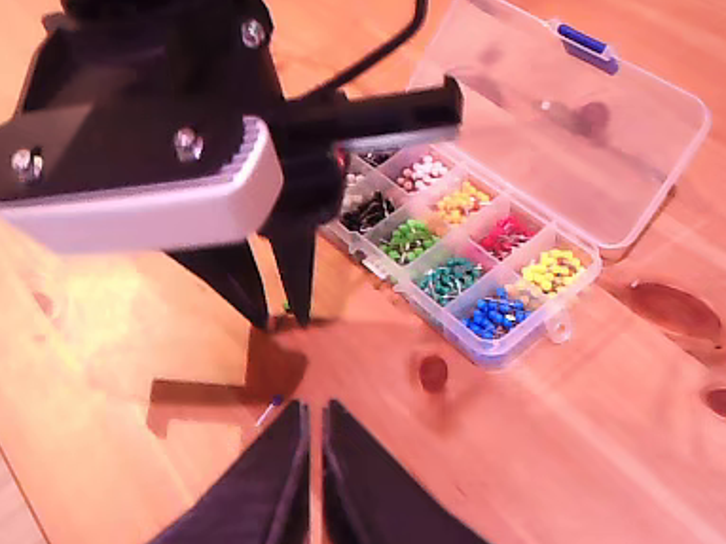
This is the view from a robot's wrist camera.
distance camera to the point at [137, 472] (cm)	32
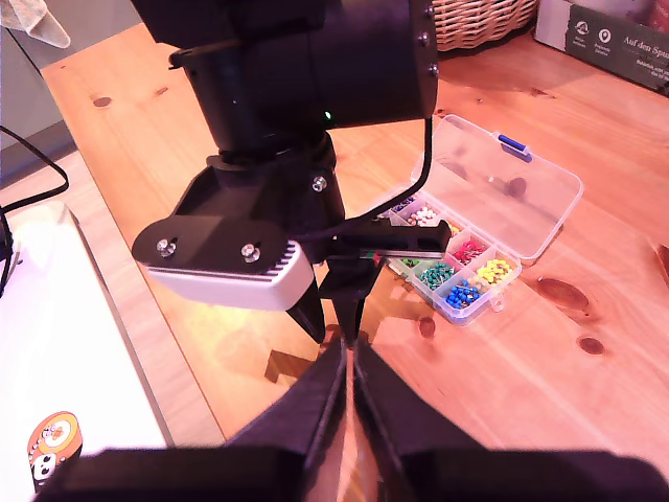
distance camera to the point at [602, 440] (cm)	26
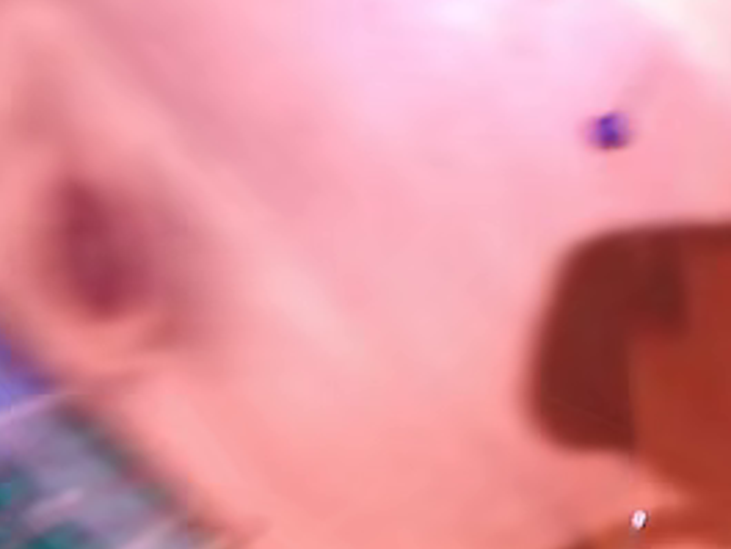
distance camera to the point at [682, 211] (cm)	13
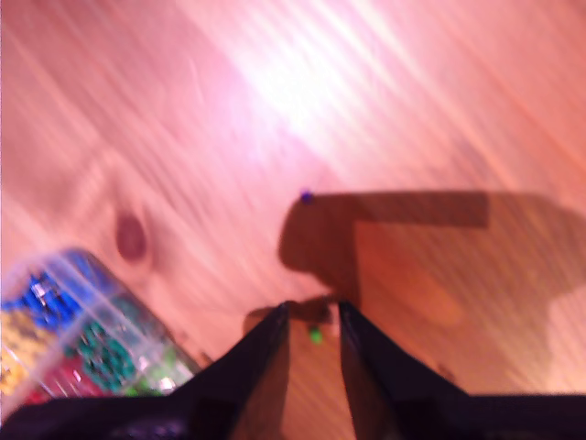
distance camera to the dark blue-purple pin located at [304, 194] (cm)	13
